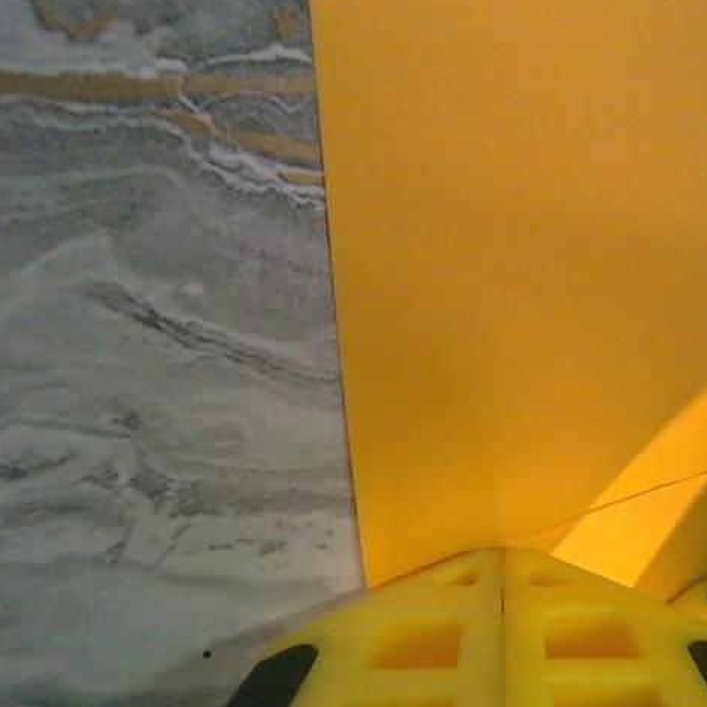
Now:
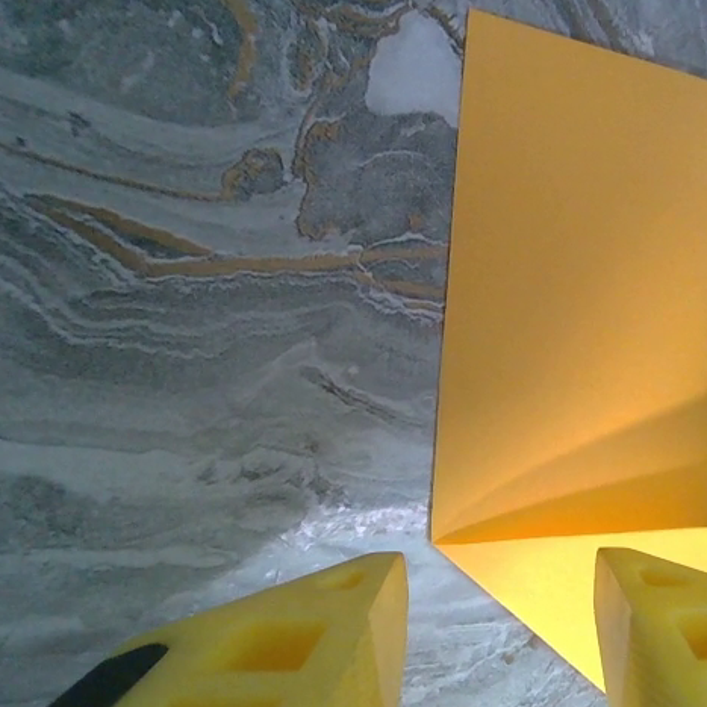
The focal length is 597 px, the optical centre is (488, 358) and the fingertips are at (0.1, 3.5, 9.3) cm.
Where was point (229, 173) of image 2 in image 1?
out of view
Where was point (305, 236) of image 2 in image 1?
[55, 32]
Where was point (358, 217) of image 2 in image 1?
[168, 5]
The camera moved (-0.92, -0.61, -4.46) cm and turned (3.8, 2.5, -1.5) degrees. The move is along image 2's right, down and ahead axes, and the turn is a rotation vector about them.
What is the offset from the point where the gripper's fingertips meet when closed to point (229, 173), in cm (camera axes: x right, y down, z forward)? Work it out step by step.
Match in image 1: out of view, so can't triangulate
Depth ≈ 8.7 cm
Right of the camera = (x - centre x) * depth / focal length = (229 - 488) * 8.7 / 597 = -3.8 cm
Down from the camera = (y - centre y) * depth / focal length = (173 - 358) * 8.7 / 597 = -2.7 cm
From the fingertips = (right, down, depth) - fingertips = (-3.8, -2.7, 8.7) - (0.1, 3.5, 9.3) = (-3.9, -6.2, -0.6) cm
Between the fingers? no
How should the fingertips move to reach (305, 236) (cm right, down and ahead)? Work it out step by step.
Match in image 1: (55, 32)
Lens distortion: small
Corrected for the turn = (55, 32) rotated by (-3.8, -2.5, 1.5) degrees = (38, 61)
Shift in x = 38 - 305 = -267 px
Pixels from centre = 38 - 488 = -450 px
Depth = (focal length * move right - pixels from centre * move ahead) / shift = (597 * (-0.92) - (-450) * (-4.46)) / (-267) = (-549.24 - 2007) / (-267) = -2556.24 / (-267) = 9.6 cm
Right of the camera = (x - centre x) * depth / focal length = (305 - 488) * 9.6 / 597 = -2.9 cm
Down from the camera = (y - centre y) * depth / focal length = (236 - 358) * 9.6 / 597 = -2.0 cm
From the fingertips = (right, down, depth) - fingertips = (-2.9, -2.0, 9.6) - (0.1, 3.5, 9.3) = (-3.0, -5.5, 0.3) cm
Between the fingers? no
